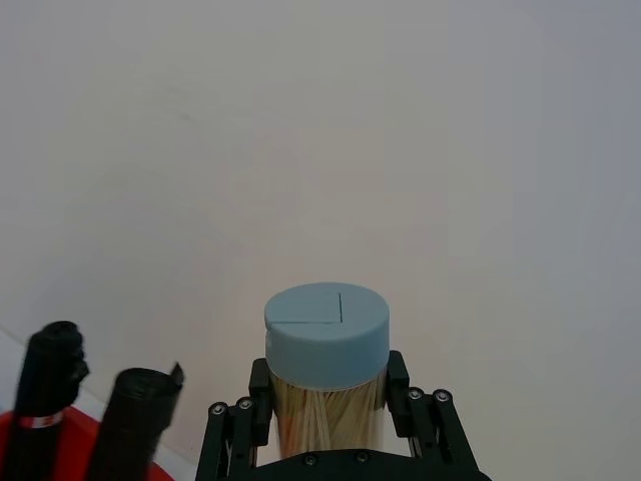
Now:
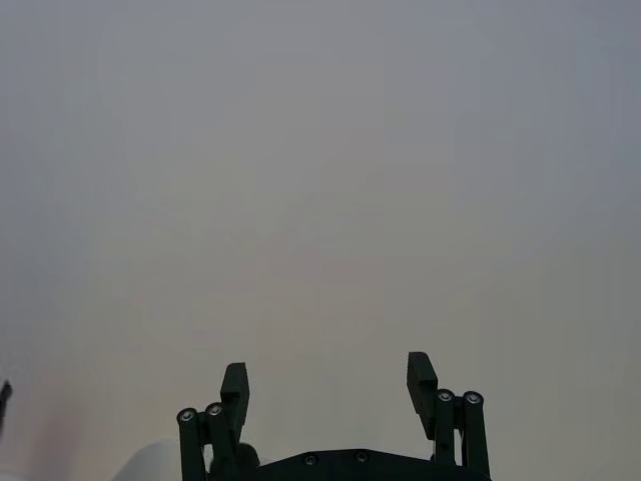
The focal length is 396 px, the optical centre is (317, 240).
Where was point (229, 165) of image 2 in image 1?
[431, 175]
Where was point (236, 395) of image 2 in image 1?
on the gripper
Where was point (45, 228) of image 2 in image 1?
[219, 210]
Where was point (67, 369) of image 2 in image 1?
[215, 354]
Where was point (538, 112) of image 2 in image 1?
out of view
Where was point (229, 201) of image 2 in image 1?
[423, 216]
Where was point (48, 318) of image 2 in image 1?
[206, 299]
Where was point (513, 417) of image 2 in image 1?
out of view
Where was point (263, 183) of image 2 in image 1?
[468, 202]
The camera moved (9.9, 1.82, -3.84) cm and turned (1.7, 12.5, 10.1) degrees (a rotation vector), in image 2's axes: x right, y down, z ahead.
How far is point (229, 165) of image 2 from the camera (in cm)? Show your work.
Same point in image 1: (431, 175)
Lens distortion: small
Without the rotation = (431, 175) rotated by (-1.7, -12.5, -10.1) degrees = (330, 178)
Parallax in x = 330 - 229 = 101 px
Pixels from centre = 330 - 317 = 13 px
Depth = (focal length * move right - pixels from centre * move ahead) / parallax = (396 * 9.9 - 13 * (-3.84)) / 101 = (3920.4 - (-49.92)) / 101 = 3970.32 / 101 = 39.3 cm
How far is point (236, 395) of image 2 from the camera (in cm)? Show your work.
Same point in image 1: it moves with the camera, so can't triangulate
Estimated depth ≈ 14.4 cm
